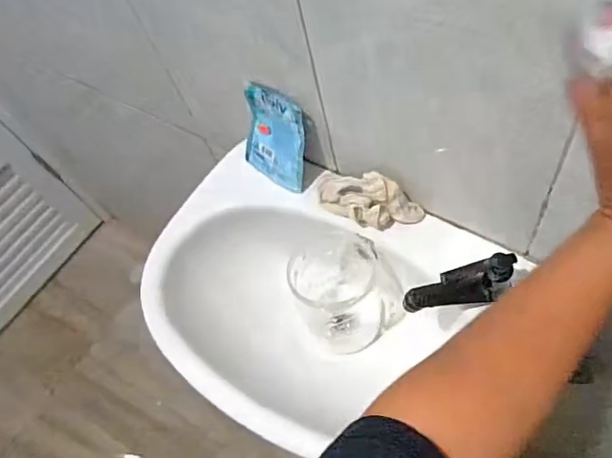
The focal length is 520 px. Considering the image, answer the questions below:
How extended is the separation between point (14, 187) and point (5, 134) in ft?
0.459

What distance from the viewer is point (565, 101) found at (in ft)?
1.143

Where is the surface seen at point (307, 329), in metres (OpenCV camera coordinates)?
(0.005, 0.124, 0.636)

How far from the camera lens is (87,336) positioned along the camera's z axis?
67.21 inches

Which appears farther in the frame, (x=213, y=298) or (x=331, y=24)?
(x=213, y=298)

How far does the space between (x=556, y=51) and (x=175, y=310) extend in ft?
1.485

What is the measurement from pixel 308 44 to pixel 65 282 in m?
1.374

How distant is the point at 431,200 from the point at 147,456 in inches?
45.50

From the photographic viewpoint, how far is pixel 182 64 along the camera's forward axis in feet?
2.285

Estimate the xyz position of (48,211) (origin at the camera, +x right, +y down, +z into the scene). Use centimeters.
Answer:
(-67.5, -4.4, 153.1)

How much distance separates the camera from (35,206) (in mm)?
1488

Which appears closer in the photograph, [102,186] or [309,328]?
[309,328]

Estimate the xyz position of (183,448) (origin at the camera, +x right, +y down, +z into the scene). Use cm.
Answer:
(-28.7, 53.2, 128.8)

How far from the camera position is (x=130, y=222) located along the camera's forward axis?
1764 millimetres

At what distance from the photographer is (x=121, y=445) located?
139.8 centimetres

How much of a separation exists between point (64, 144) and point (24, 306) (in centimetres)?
45.7

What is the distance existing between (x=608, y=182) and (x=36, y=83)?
140.1 centimetres

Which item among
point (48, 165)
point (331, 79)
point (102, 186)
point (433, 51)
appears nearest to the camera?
point (433, 51)

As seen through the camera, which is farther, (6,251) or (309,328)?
(6,251)

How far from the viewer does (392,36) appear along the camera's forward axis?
408 mm

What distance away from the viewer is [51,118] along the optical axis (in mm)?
1465

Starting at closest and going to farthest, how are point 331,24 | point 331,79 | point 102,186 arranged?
point 331,24, point 331,79, point 102,186

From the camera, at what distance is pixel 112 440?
1400 millimetres
